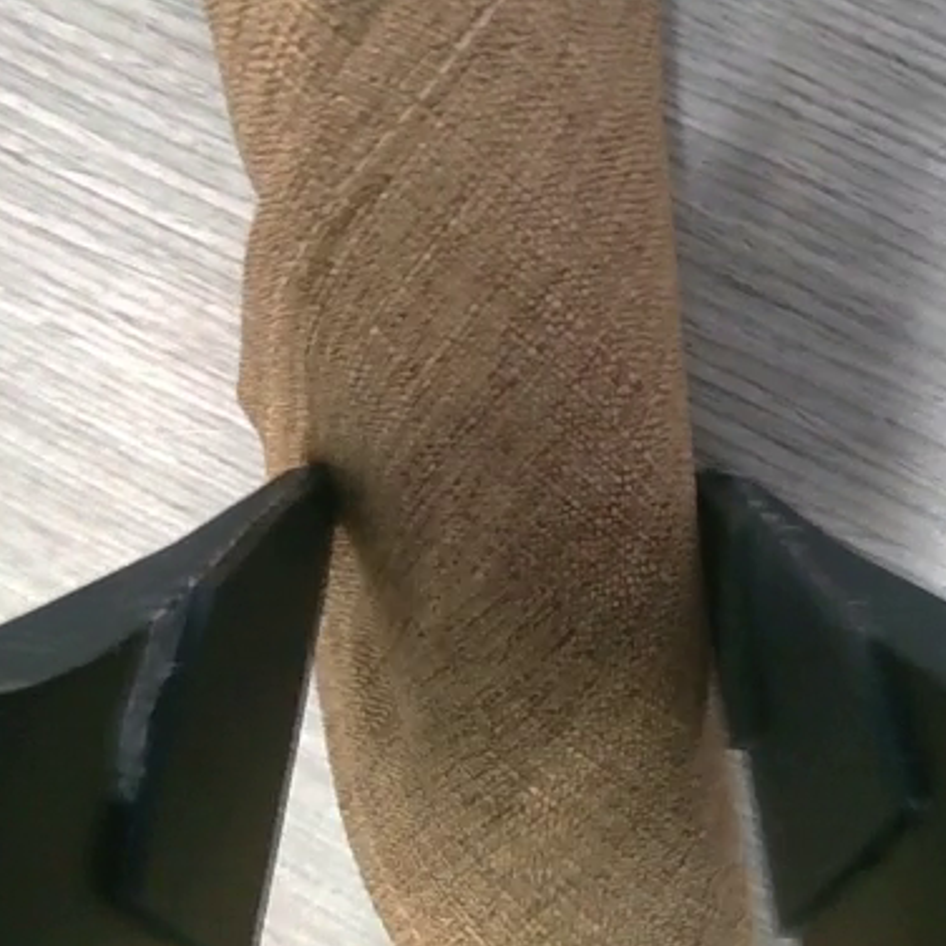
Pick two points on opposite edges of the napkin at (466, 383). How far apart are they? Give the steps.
Real span ≈ 6.1 cm
Opposite edges: (242, 404), (680, 364)
Apparent span = √((680 - 242)² + (404 - 364)²) = 440 px
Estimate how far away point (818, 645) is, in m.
0.098
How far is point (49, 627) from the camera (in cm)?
8.6
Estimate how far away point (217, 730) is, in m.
0.100
